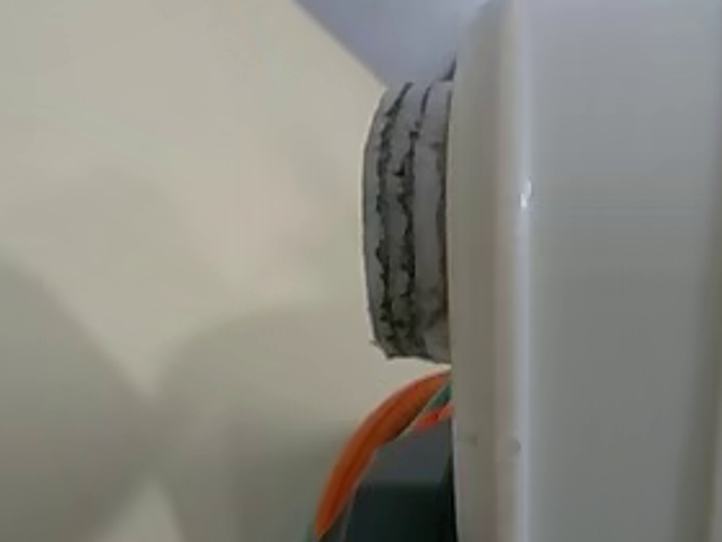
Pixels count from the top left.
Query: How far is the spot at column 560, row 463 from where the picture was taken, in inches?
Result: around 2.5 inches
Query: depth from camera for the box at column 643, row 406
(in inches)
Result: around 2.5 inches
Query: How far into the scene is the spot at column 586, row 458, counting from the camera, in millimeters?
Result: around 63 millimeters
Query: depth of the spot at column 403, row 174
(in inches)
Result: around 3.0 inches
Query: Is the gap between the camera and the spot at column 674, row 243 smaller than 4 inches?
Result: yes
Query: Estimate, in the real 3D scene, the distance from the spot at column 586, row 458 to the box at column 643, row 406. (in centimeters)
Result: around 0.5 centimeters
